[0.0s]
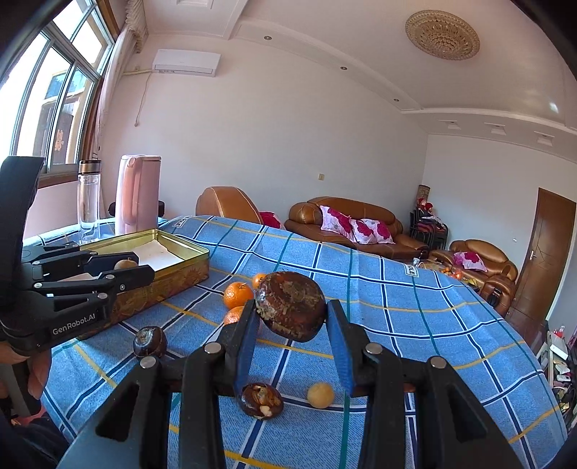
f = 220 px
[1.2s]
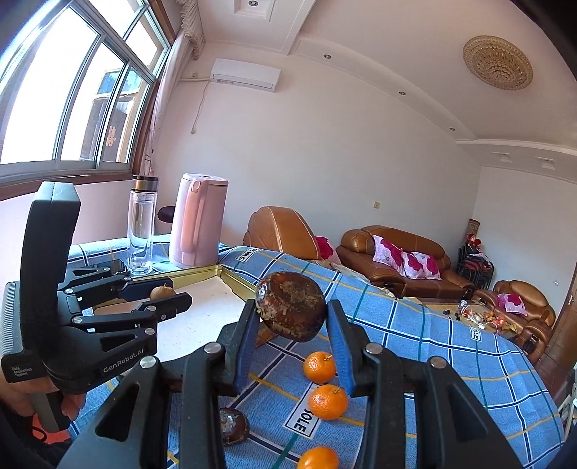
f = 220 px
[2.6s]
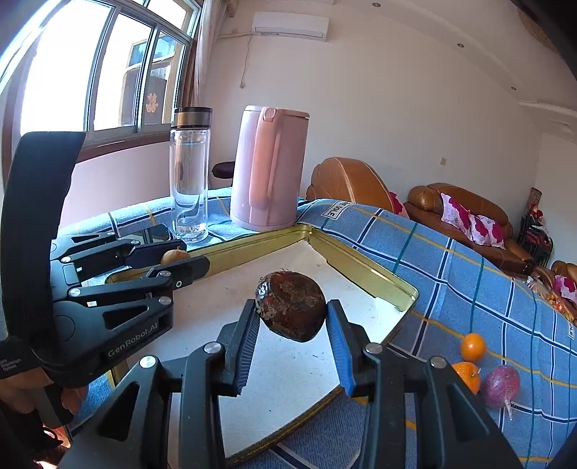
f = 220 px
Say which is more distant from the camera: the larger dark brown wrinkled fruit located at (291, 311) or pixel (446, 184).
pixel (446, 184)
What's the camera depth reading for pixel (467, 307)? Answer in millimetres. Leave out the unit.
251
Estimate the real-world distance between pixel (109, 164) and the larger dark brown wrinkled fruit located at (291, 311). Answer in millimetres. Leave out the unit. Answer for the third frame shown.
1462
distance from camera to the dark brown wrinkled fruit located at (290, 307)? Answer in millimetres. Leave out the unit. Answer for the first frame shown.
107
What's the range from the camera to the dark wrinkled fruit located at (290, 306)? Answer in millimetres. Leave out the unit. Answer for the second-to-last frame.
106
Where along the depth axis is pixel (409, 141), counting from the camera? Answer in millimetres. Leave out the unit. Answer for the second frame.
2681
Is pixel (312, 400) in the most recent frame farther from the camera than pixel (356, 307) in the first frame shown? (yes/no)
No.
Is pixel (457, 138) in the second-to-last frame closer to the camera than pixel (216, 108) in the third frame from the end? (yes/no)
No.
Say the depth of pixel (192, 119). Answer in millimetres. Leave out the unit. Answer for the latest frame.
252
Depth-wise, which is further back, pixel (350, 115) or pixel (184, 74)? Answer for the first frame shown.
pixel (350, 115)
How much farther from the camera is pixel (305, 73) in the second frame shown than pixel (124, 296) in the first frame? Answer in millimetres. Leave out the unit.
1905
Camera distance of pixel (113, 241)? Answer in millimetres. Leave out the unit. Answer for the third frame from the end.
347
